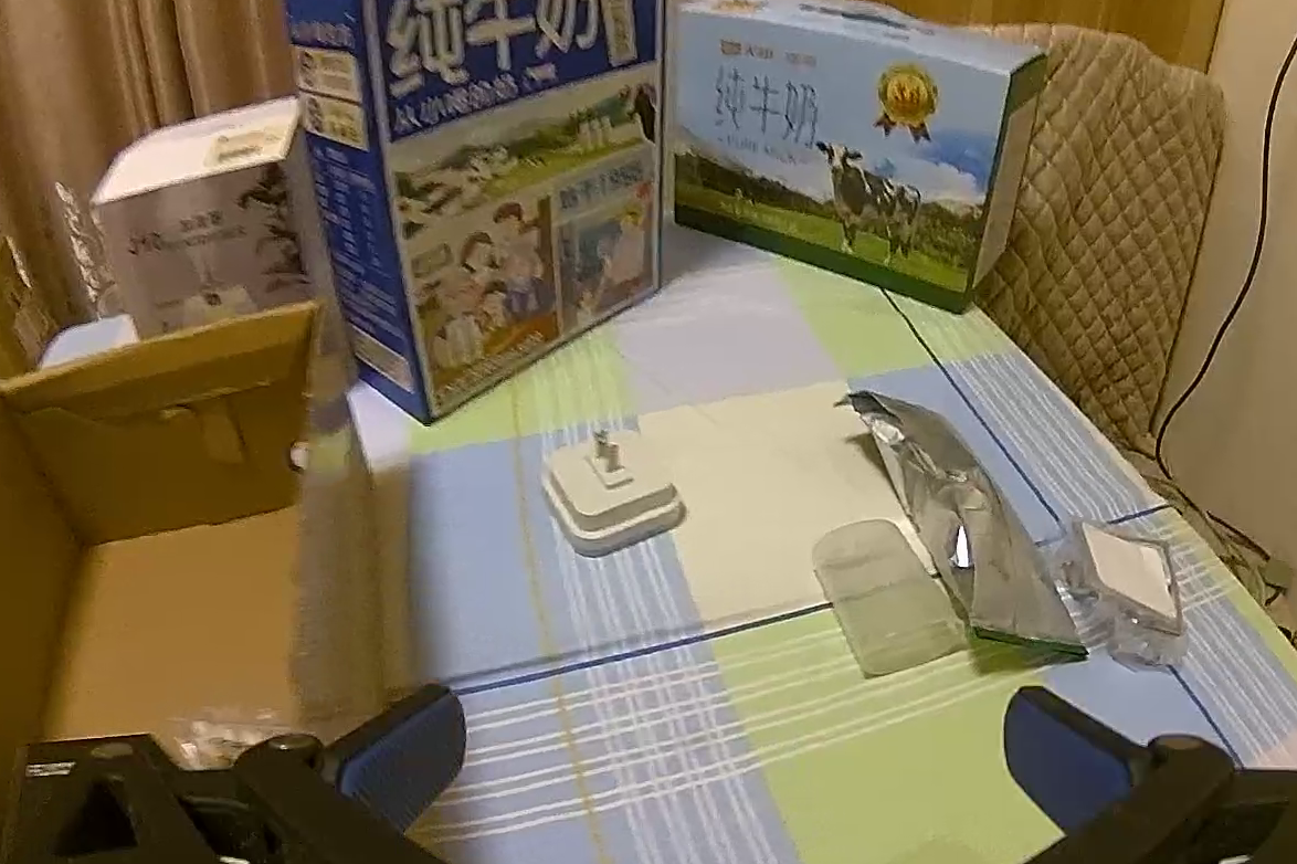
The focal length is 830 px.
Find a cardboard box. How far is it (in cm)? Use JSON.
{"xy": [860, 139], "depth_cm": 57.8}
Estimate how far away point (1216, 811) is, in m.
0.076
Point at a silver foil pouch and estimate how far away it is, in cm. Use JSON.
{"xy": [994, 573], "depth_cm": 37.5}
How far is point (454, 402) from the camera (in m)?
0.507
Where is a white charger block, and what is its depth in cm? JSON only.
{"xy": [608, 488], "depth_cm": 42.9}
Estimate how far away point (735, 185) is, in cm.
65.9
